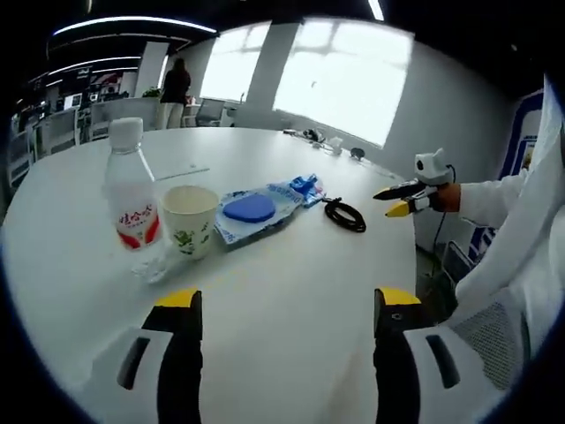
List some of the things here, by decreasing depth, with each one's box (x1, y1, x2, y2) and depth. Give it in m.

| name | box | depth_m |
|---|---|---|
| office chair | [195, 99, 225, 127] | 2.529 |
| office chair | [182, 104, 200, 128] | 2.449 |
| blue and white packet | [289, 174, 326, 208] | 0.495 |
| coiled black cable | [322, 198, 366, 233] | 0.414 |
| blue and white packet | [215, 183, 305, 245] | 0.397 |
| blue oval object | [223, 194, 275, 223] | 0.341 |
| white paper cup | [162, 186, 219, 261] | 0.174 |

